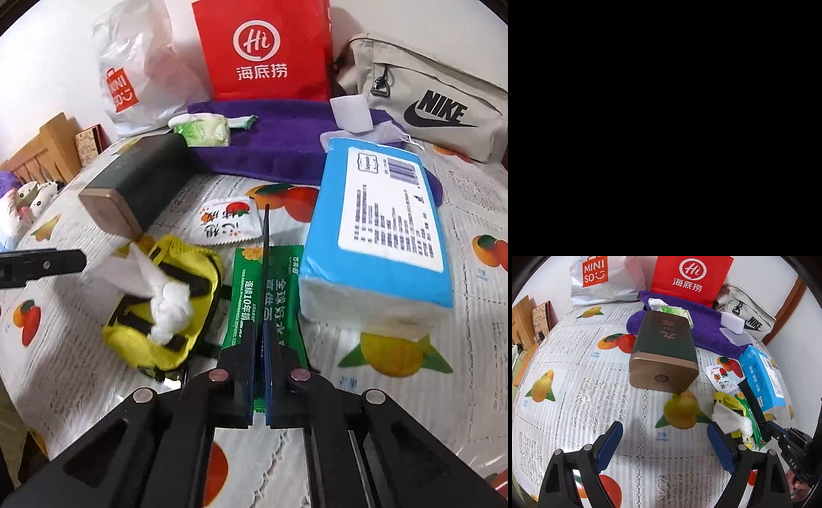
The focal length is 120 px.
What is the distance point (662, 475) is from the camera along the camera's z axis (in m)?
0.12

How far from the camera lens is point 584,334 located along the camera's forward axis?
0.19 m

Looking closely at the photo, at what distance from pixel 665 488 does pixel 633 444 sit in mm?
72

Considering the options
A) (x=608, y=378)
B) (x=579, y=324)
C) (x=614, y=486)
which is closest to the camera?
(x=614, y=486)

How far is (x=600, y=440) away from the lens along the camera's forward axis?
0.08 m

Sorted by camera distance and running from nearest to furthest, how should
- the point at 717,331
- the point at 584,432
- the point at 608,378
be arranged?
the point at 584,432
the point at 608,378
the point at 717,331

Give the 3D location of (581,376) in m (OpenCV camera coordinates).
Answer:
(-0.130, -0.022, 0.151)

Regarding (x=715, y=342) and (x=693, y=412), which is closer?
(x=693, y=412)

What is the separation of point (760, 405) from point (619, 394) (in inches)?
10.41

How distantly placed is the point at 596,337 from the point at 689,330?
0.586ft

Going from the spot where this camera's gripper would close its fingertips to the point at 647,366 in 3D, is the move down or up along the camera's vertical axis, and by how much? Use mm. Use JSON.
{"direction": "up", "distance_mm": 61}

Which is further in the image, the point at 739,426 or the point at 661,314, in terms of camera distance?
the point at 661,314

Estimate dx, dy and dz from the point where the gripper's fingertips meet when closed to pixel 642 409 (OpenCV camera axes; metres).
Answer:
(-0.031, -0.009, 0.023)

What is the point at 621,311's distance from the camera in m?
0.25

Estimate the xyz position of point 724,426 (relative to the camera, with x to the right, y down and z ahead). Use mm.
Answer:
(76, 46, 134)

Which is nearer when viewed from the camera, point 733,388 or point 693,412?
point 693,412

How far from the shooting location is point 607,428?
5.12 inches

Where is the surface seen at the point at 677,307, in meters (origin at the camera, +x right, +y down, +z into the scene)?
(0.039, -0.257, 0.301)

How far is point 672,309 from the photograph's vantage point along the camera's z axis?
0.21 metres

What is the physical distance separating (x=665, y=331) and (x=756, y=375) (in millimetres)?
215

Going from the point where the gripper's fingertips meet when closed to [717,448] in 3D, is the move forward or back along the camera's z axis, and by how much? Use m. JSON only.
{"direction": "back", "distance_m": 0.046}

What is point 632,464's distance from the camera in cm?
11.9

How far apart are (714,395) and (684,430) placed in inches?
2.74

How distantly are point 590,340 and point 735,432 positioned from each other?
0.30m

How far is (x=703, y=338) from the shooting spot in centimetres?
22.0

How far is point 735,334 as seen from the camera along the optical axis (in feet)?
0.98

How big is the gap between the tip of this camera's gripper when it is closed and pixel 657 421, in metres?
0.02
